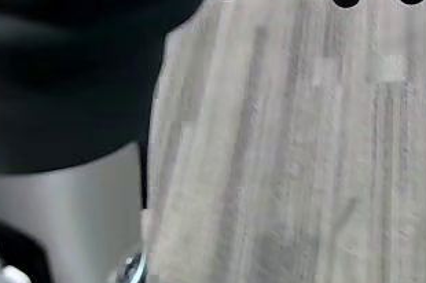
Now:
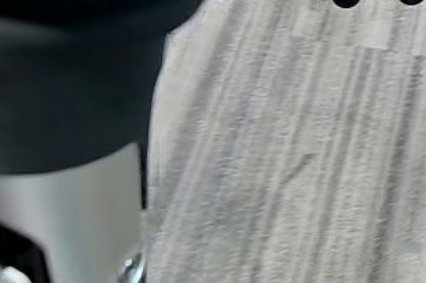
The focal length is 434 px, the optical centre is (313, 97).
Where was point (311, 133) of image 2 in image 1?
[352, 178]
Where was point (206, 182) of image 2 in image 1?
[261, 244]
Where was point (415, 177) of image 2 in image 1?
out of view
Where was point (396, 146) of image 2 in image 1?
out of view
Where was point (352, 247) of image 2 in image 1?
out of view
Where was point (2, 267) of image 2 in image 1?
on the gripper
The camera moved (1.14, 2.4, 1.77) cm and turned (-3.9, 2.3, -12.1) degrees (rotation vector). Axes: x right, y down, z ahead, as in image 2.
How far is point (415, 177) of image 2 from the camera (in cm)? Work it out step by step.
Match in image 1: out of view, so can't triangulate
Estimated depth ≈ 50.8 cm
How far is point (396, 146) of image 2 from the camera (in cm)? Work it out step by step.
Match in image 1: out of view, so can't triangulate
Estimated depth ≈ 52.7 cm
